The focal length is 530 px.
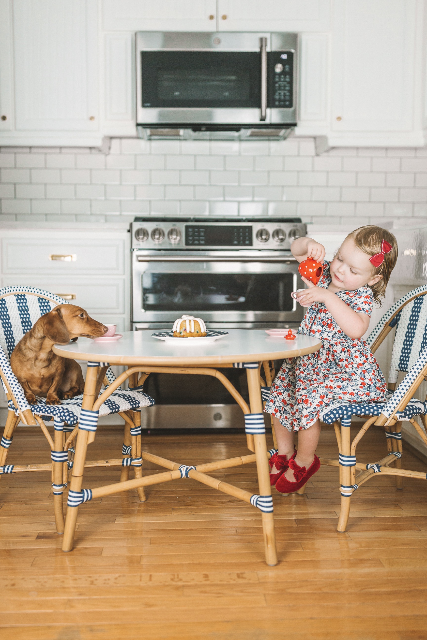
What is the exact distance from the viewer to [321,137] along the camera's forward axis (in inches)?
128

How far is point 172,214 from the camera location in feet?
11.2

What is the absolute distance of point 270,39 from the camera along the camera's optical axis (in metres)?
2.94

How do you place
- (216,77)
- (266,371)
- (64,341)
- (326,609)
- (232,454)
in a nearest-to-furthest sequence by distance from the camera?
(326,609) < (64,341) < (266,371) < (232,454) < (216,77)

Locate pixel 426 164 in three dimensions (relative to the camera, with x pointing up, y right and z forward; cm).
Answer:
(101, 138, 345)

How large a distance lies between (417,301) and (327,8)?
2002 mm

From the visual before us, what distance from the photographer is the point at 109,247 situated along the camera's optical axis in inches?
112

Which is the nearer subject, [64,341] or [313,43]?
[64,341]

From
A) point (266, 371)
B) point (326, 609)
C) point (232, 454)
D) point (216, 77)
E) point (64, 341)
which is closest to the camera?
point (326, 609)

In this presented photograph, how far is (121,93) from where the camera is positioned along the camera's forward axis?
10.0 feet

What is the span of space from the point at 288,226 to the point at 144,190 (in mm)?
1051

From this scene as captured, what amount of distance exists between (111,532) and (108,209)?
225cm

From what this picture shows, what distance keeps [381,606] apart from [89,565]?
31.1 inches

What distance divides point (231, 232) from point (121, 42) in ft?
4.14

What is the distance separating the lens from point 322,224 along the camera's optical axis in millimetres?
3165

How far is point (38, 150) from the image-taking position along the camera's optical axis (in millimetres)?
3373

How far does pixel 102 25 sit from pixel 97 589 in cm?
287

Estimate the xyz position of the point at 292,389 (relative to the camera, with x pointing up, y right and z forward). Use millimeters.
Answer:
(-254, 288, 1929)

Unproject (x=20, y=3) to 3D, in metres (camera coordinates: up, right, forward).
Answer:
(1.78, -1.08, 2.99)

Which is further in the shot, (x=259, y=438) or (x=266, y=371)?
(x=266, y=371)

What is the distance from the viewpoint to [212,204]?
343 centimetres

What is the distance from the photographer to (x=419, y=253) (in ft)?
7.62
